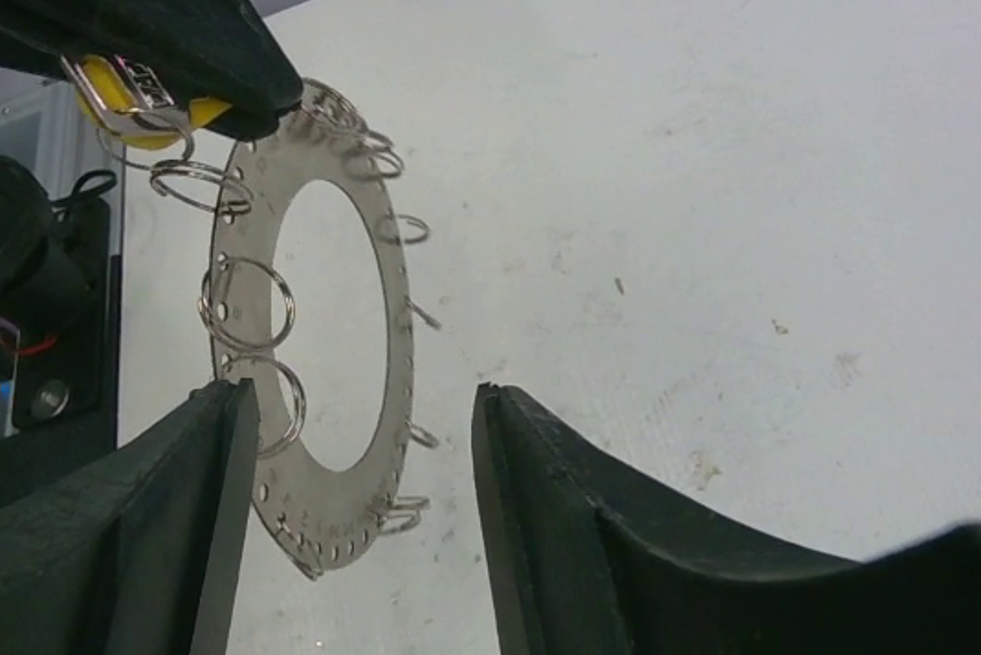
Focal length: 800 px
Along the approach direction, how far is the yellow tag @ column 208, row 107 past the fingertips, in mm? 54 millimeters
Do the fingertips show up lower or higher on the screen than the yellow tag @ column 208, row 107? lower
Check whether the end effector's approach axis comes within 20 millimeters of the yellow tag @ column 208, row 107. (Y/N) N
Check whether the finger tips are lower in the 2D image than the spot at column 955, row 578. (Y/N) N
